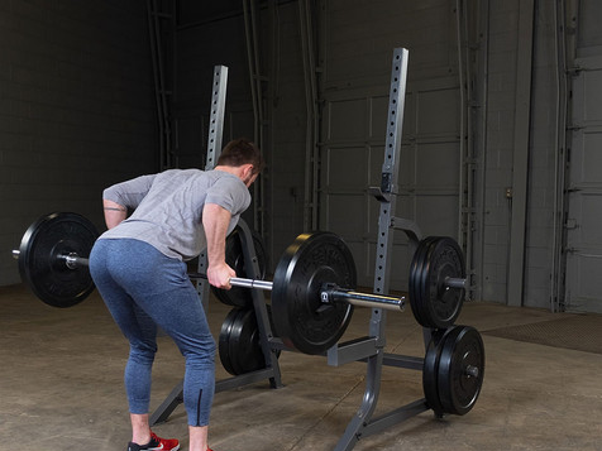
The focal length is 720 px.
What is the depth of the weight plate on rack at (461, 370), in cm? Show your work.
Edges: (468, 326), (455, 415)
Physical size ≈ 36.3 cm
Apparent size = √((468 − 455)² + (415 − 326)²) = 90 px
Distance from the camera = focal length × physical size / apparent size = 720 × 36.3 / 90 = 290.4 cm
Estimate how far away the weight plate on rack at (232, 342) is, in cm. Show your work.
Edges: (234, 308), (233, 375)
Physical size ≈ 31.1 cm
Apparent size = √((234 − 233)² + (375 − 308)²) = 67 px
Distance from the camera = focal length × physical size / apparent size = 720 × 31.1 / 67 = 334.2 cm
